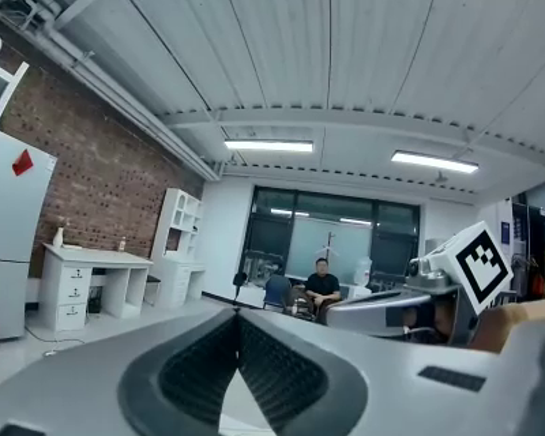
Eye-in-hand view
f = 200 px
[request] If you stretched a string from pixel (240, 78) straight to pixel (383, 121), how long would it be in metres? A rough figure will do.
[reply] Taking depth into account, pixel (240, 78) and pixel (383, 121) are 1.7 meters apart.
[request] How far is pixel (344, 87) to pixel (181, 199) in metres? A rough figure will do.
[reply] Measured point to point, pixel (344, 87) and pixel (181, 199) are 2.9 meters apart.
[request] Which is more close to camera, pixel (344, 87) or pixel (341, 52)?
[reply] Measured from the camera, the closer of pixel (344, 87) and pixel (341, 52) is pixel (341, 52).
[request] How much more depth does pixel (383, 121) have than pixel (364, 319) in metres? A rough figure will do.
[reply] Depth-wise, pixel (383, 121) exceeds pixel (364, 319) by 1.9 meters.
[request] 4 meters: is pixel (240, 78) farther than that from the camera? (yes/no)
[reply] no
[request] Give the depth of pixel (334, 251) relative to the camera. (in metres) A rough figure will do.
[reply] From the look of it, pixel (334, 251) is 4.2 meters from the camera.
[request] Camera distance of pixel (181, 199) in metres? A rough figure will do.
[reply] Pixel (181, 199) appears at a camera distance of 3.3 meters.
